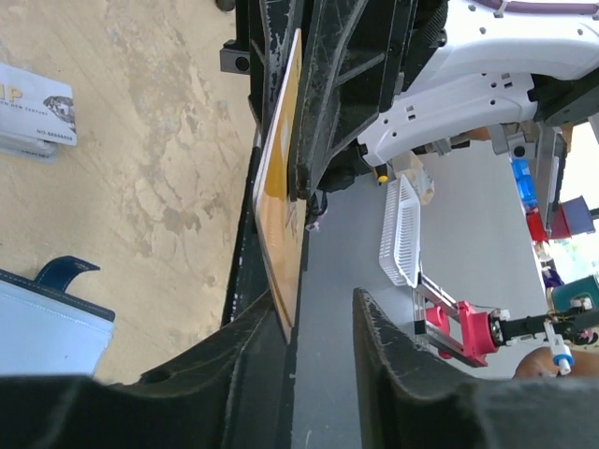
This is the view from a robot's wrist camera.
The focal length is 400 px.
> How far into the scene is pixel (x=170, y=65), counting from the camera? Use a full sentence.
From the lens, pixel (x=170, y=65) is about 47.8 cm away.
> What's the range from the camera to pixel (x=190, y=341)? Use a full sentence.
Pixel (x=190, y=341) has a depth from the camera of 39.8 cm.
> So which is further, pixel (x=202, y=58) or pixel (x=349, y=200)? Use a full sentence.
Of pixel (x=202, y=58) and pixel (x=349, y=200), the more remote from the camera is pixel (x=349, y=200).
> Would you say pixel (x=363, y=163) sits under 100 cm away from the camera? Return a boolean.
True
> Less than 84 cm between the lens and pixel (x=81, y=144)? Return a boolean.
True
> Pixel (x=202, y=58) and pixel (x=81, y=144): distance? Use a full sentence.
The Euclidean distance from pixel (x=202, y=58) to pixel (x=81, y=144) measures 22.6 cm.
> Report the depth value at pixel (x=475, y=158). Use a full sentence.
Seen from the camera, pixel (x=475, y=158) lies at a depth of 281.2 cm.
